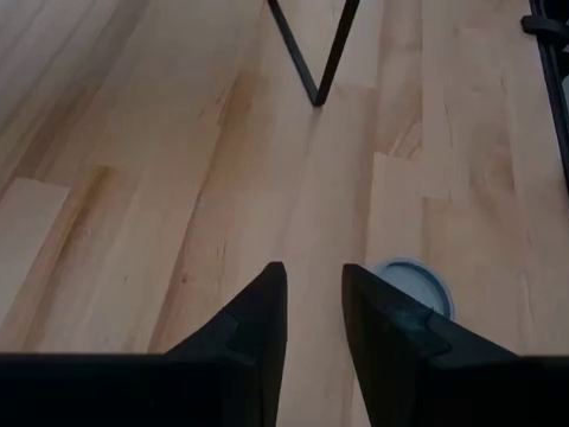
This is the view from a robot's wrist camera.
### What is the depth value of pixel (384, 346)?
7.4 centimeters

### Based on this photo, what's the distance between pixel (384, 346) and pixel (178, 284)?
21.9 centimeters

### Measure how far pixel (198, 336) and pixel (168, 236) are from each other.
23.2 centimeters

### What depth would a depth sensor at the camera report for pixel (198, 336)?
6.4 centimeters

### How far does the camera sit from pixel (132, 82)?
34.5 centimeters

